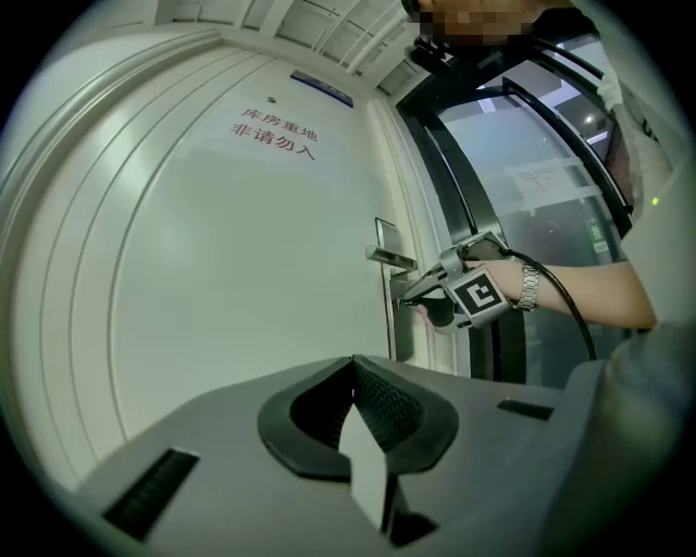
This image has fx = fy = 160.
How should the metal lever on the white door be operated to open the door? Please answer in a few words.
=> Grip it and press down gently.
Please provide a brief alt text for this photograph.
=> Hand-held gripper at a white door's lock
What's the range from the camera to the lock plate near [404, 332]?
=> roughly 32.4 centimeters
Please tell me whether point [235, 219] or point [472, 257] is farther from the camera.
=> point [472, 257]
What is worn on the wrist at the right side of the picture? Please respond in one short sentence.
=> It is a silver-coloured watch with a metal band.
